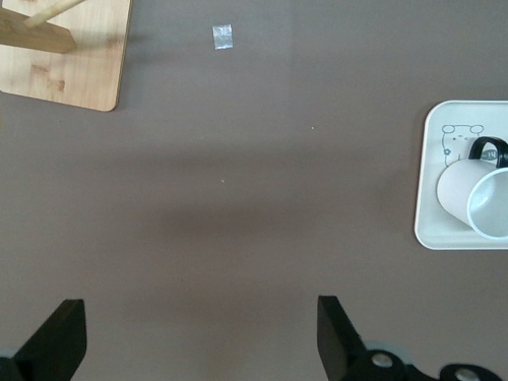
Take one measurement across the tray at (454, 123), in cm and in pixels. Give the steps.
True size ≈ 21.9 cm
Edges: (482, 102), (482, 249)
Apparent size = 249 - 102 = 147 px
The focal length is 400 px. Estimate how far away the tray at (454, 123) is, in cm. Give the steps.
Depth = focal length · true size / apparent size = 400 · 21.9 / 147 = 59.6 cm
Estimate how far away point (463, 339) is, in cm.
61.5
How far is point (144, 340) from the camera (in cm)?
60.4
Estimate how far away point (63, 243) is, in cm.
57.1
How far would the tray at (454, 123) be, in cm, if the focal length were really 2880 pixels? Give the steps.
Depth = focal length · true size / apparent size = 2880 · 21.9 / 147 = 429.1 cm
